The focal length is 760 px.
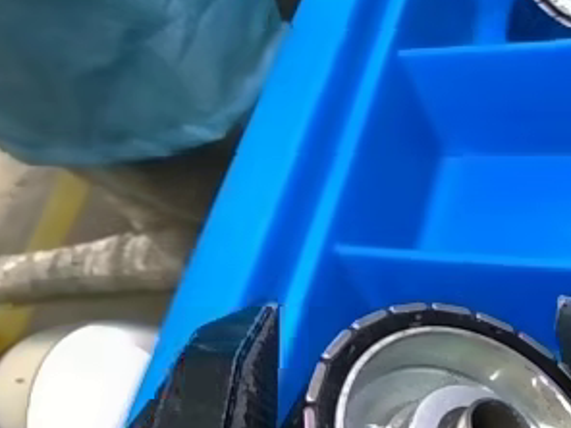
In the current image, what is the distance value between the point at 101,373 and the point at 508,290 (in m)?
0.231

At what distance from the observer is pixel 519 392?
85 mm

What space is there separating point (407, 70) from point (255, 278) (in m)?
0.063

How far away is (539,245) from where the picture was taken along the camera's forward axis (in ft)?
0.505

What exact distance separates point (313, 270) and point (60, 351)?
0.219m

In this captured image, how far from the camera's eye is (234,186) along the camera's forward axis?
0.135m

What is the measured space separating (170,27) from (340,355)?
46.0 cm

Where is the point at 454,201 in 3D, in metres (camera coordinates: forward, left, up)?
(0.169, -0.038, 0.003)

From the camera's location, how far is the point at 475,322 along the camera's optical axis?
90mm

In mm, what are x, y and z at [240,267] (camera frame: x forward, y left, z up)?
(125, 7, -9)

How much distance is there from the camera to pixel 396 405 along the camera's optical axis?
82 millimetres

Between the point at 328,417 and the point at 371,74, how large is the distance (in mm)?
93

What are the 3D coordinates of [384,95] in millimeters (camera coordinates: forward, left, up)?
(155, -20, 24)

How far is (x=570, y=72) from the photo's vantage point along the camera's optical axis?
146 mm

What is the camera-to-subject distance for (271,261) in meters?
0.128

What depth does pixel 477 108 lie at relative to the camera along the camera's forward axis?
0.161 m

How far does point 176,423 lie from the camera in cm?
7.1
